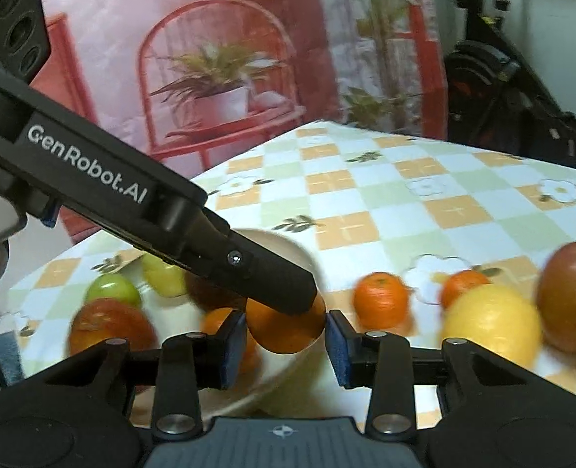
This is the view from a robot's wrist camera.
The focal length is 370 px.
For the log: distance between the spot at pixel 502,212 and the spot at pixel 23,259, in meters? approx. 1.167 meters
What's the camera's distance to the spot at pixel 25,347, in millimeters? approx. 259 millimeters
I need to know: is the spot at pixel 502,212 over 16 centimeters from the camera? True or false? true
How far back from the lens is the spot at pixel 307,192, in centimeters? approx. 40.3 centimeters
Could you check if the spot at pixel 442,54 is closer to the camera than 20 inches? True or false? false
